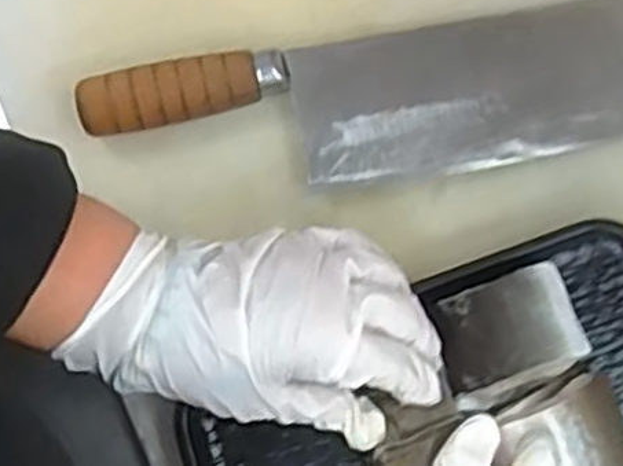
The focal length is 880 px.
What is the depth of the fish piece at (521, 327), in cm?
41.4
